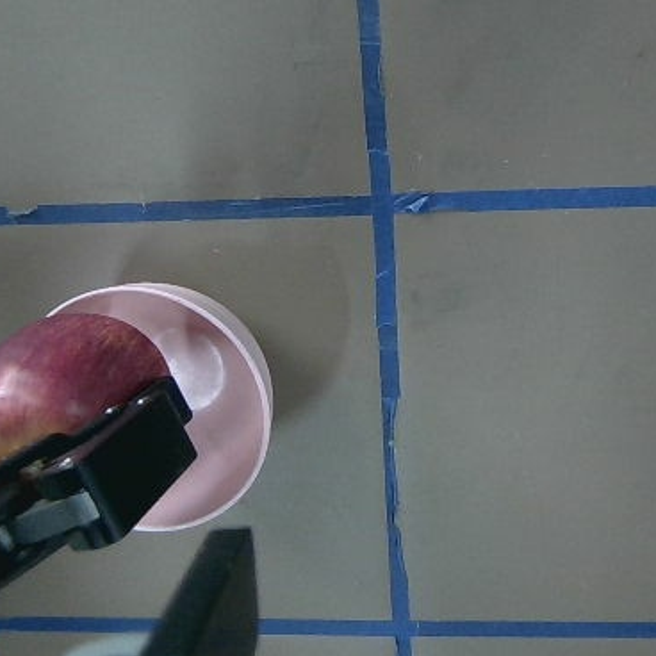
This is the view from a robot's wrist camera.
end effector tip to the bowl at (213, 353) distance: 290 millimeters.
end effector tip to the apple distance: 225 millimeters.
